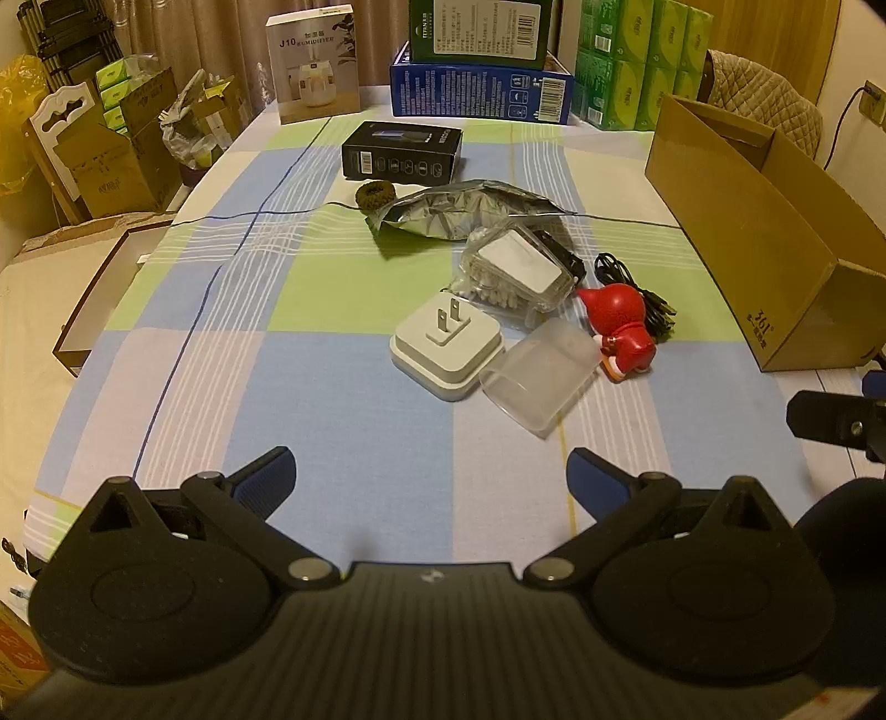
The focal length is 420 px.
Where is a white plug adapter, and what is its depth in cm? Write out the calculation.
Location: (447, 341)
Opposite edges: (416, 380), (475, 307)
Size in pixels = sqrt((475 - 416)**2 + (380 - 307)**2) = 94 px
True size ~ 6.5 cm
Depth = focal length * true size / size in pixels = 420 * 6.5 / 94 = 29.0 cm
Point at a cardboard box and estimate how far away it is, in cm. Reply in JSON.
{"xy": [118, 173], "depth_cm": 83.9}
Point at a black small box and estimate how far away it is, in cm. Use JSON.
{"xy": [404, 153], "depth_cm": 41.2}
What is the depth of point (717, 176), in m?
0.317
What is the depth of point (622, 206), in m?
0.430
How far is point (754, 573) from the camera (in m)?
0.046
